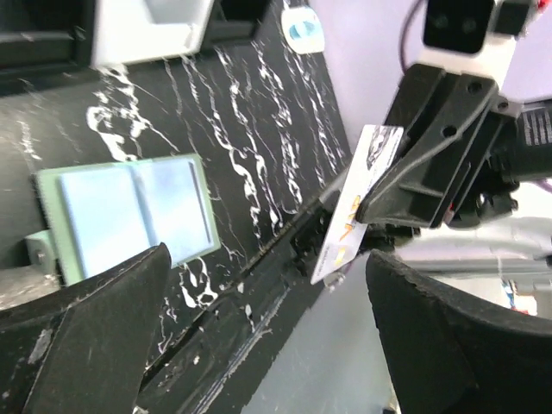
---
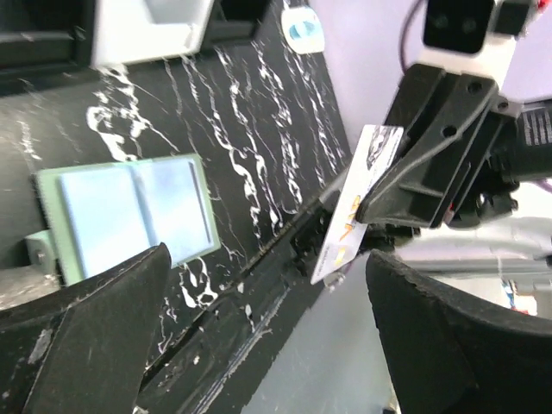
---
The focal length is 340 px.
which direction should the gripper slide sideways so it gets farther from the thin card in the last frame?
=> left
